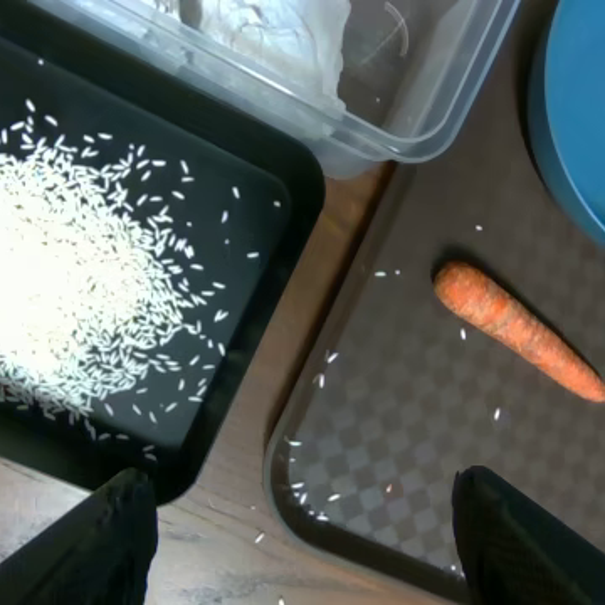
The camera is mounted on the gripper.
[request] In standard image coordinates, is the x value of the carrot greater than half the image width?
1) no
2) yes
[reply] 2)
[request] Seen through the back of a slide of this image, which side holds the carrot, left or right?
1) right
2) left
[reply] 2)
